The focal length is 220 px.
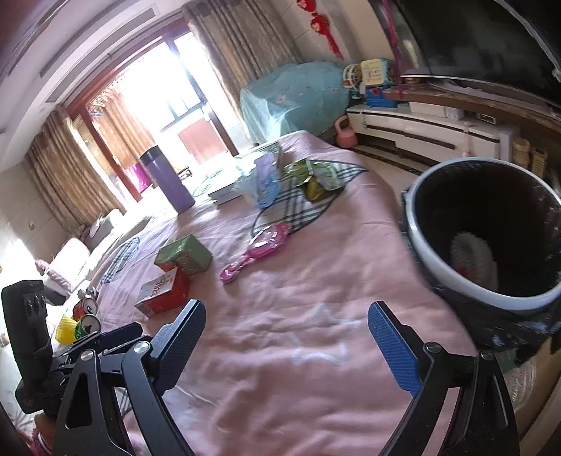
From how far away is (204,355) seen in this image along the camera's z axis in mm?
182

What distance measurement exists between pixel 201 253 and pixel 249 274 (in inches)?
3.60

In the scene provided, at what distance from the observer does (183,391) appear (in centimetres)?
15.3

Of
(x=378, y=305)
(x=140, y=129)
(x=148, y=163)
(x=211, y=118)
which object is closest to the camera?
(x=378, y=305)

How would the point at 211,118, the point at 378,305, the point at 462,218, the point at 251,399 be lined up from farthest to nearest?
the point at 211,118, the point at 462,218, the point at 251,399, the point at 378,305

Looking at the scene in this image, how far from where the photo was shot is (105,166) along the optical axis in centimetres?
200.7

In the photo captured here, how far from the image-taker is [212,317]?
8.60 inches

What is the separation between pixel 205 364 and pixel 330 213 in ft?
0.73

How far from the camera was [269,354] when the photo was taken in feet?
0.52

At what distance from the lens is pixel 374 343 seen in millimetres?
128

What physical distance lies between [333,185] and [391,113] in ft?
3.68

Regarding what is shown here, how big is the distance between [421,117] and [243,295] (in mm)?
1185

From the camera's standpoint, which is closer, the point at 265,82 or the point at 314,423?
the point at 314,423

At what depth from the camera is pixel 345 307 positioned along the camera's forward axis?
16.4 centimetres

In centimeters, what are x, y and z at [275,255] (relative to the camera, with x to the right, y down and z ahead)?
(-0.6, 3.2, 25.3)

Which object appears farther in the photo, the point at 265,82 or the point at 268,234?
the point at 265,82

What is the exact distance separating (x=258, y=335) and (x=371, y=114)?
4.791 feet

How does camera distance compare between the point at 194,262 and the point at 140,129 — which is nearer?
the point at 194,262

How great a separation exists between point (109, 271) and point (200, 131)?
10.954 feet

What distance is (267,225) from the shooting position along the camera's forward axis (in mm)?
308

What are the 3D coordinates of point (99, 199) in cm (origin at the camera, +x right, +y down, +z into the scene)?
(-217.5, -38.2, 193.7)

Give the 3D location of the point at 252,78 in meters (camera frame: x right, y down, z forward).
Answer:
(-0.320, -1.673, 2.004)

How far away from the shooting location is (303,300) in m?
0.19
